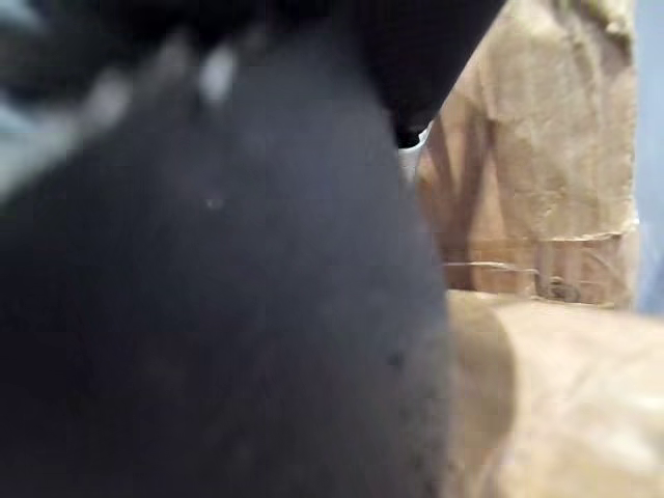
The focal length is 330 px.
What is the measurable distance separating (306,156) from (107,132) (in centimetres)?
3.4

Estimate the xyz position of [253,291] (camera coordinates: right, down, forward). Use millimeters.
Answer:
(-12, 5, 63)

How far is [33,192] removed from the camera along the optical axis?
4.8cm

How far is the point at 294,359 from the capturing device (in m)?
0.066

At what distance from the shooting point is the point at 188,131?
0.055 m

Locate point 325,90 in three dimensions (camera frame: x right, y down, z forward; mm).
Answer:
(2, -34, 64)

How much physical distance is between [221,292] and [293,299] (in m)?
0.015

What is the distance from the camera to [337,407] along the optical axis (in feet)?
0.223

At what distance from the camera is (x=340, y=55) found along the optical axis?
2.44 inches

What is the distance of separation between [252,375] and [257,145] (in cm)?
4.2

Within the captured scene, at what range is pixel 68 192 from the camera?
0.049m

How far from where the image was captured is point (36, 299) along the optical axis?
0.048 m

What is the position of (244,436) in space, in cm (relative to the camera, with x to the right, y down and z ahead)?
(-1.2, 2.9, 5.6)

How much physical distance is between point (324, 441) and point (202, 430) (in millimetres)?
24

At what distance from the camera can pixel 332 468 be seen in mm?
63

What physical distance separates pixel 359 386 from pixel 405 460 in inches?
0.77

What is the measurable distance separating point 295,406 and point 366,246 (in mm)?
42

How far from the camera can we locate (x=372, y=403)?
0.074 m
